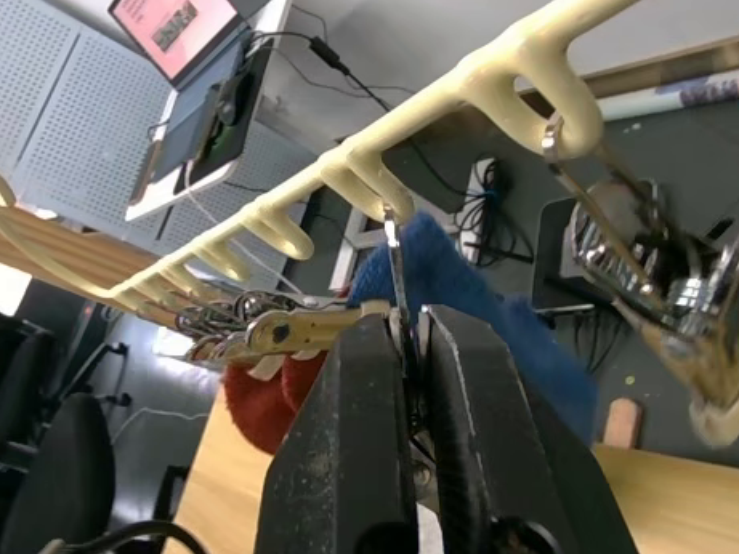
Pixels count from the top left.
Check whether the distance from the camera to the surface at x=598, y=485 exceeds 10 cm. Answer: No
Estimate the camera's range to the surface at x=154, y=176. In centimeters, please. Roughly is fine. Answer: 145 cm
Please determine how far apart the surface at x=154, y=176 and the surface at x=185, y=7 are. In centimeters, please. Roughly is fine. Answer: 38 cm
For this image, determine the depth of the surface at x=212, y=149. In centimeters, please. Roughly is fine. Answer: 118 cm
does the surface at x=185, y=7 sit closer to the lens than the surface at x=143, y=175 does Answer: Yes
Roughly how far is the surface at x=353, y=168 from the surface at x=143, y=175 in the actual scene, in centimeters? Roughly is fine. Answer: 156 cm
